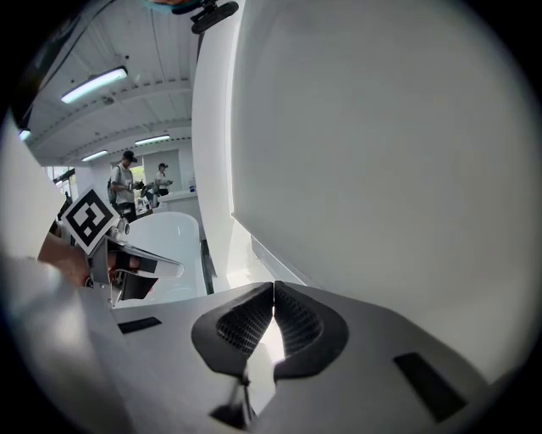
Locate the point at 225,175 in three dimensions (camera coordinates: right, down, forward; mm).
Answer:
(-199, -177, 509)

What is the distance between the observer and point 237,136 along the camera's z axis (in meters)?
0.41

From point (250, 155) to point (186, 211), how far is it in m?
1.41

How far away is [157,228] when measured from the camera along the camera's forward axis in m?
0.80

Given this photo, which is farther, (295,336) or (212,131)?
(212,131)

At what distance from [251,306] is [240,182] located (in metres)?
0.42

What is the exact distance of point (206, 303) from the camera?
6.6 centimetres

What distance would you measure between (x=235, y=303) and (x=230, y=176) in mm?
527

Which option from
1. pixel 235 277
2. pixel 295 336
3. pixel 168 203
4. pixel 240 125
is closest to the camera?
pixel 295 336

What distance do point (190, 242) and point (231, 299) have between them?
80.7 cm

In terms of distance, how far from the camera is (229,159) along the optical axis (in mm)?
492

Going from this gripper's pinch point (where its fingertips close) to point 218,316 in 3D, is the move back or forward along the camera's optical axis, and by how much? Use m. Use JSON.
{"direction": "back", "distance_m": 0.050}

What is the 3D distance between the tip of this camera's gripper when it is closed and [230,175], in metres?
0.50

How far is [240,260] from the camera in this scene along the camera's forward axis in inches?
25.50

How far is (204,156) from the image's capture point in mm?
456

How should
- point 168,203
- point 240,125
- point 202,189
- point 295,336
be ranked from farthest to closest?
1. point 168,203
2. point 202,189
3. point 240,125
4. point 295,336

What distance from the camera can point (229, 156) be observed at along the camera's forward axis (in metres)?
0.49

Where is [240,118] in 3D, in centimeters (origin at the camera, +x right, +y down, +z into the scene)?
(-11.2, -33.9, 36.6)

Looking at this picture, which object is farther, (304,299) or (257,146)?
(257,146)

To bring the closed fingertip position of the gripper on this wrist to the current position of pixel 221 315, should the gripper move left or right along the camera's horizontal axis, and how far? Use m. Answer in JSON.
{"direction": "left", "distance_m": 0.021}

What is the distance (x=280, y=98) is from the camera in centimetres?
19.9

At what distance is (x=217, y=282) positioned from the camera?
0.56 metres

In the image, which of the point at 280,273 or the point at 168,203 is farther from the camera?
the point at 168,203

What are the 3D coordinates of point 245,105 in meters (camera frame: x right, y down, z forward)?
(-0.088, -0.354, 0.324)

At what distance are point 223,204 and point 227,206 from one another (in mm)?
20

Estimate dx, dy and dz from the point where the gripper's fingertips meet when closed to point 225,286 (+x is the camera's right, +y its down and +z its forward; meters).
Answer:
(-0.212, 0.267, 0.428)

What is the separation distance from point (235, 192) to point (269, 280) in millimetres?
427
